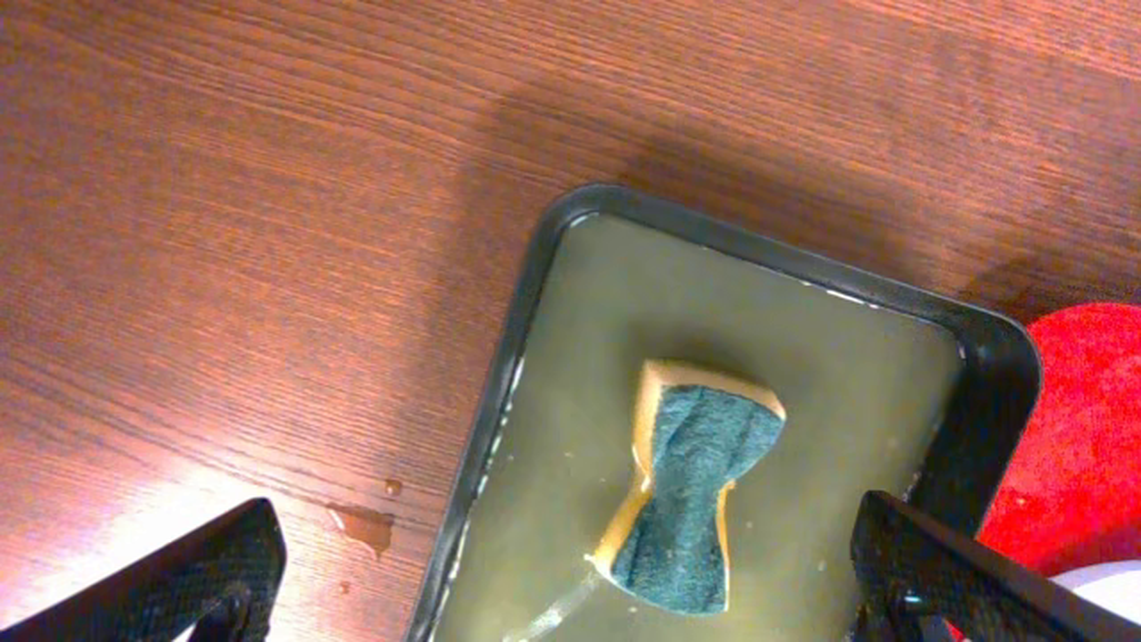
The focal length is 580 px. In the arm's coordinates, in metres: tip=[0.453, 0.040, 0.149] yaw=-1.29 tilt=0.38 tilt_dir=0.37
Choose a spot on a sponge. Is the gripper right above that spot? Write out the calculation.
Sponge: pixel (706, 416)
Where the gripper would land: (583, 376)
Error right in the picture ≈ 0.047 m
Error up in the picture ≈ -0.009 m
Picture right, in the arm's axes = (cos(yaw), sin(yaw)) = (cos(-1.29), sin(-1.29)) = (0.277, -0.961)
Picture up, in the arm's axes = (-sin(yaw), cos(yaw)) = (0.961, 0.277)
Move = error right * picture right + error up * picture up = 0.047 * (0.277, -0.961) + (-0.009) * (0.961, 0.277) = (0.004, -0.048) m
Target = tip + move = (0.453, 0.040) + (0.004, -0.048) = (0.457, -0.008) m
Distance to move = sqrt(0.004^2 + (-0.048)^2) = 0.048 m
Lined up (within 0.02 m)? 0.048 >= 0.02, so no
